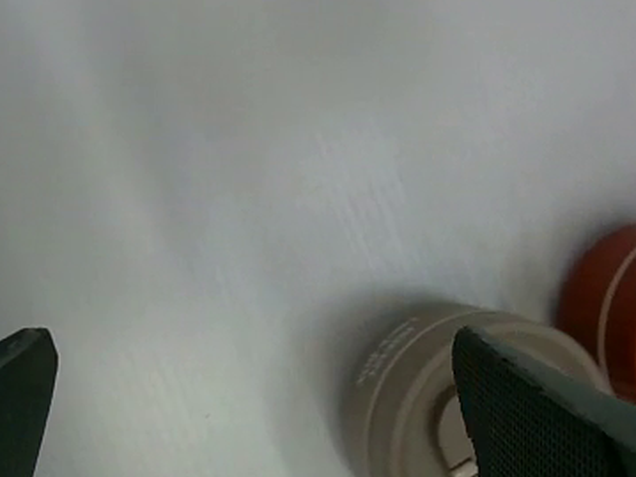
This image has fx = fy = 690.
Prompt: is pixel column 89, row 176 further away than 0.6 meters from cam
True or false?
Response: False

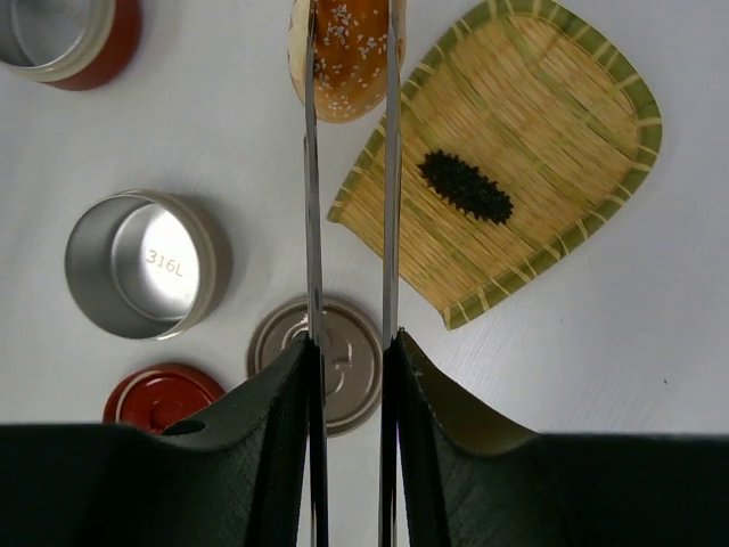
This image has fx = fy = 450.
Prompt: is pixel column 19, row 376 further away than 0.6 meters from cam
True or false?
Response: False

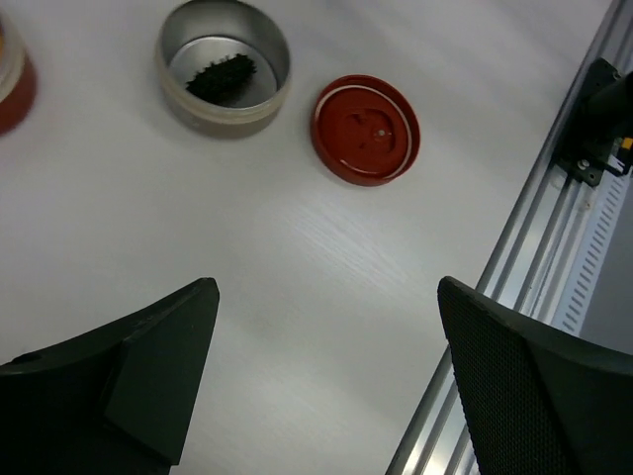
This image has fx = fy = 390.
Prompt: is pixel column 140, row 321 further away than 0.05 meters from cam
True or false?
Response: True

